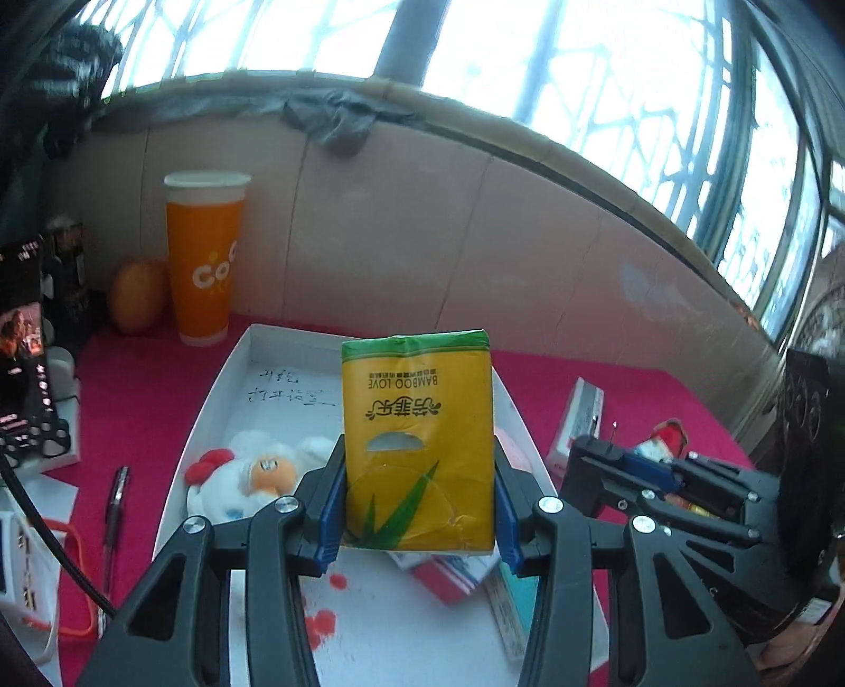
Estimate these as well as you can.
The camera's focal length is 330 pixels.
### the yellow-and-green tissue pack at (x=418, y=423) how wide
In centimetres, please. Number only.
4.5

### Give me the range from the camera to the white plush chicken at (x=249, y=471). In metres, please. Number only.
0.146

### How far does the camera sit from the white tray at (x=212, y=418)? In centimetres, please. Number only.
19.2

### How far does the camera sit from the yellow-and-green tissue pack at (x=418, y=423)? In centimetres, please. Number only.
9.7

